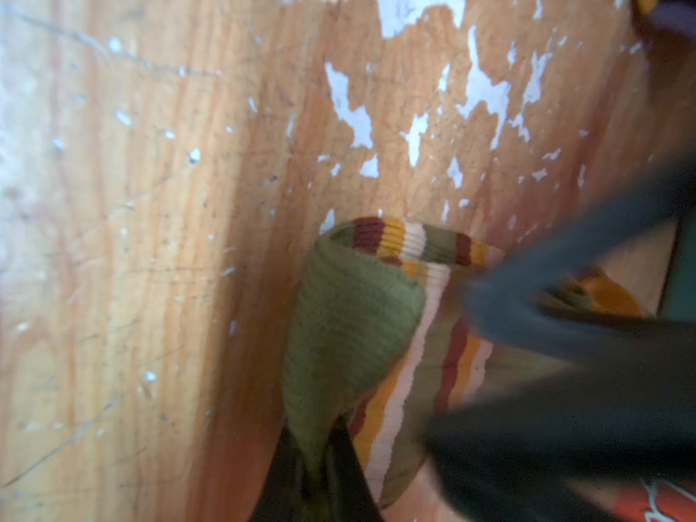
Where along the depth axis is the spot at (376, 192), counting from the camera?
3.5 in.
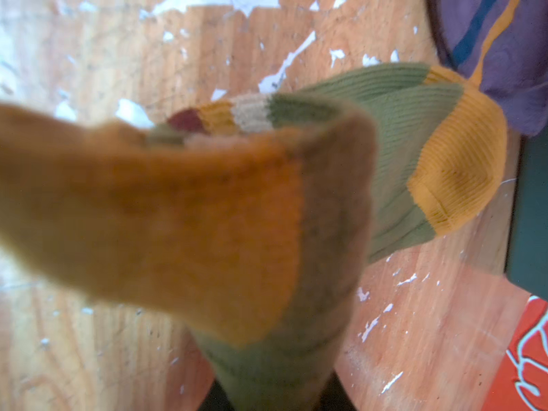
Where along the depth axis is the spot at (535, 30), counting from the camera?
4.7 in.
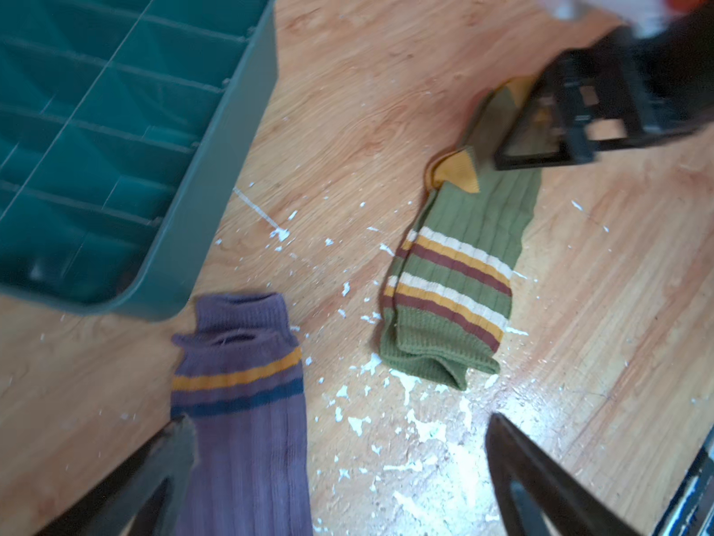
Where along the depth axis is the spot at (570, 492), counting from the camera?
2.7 in.
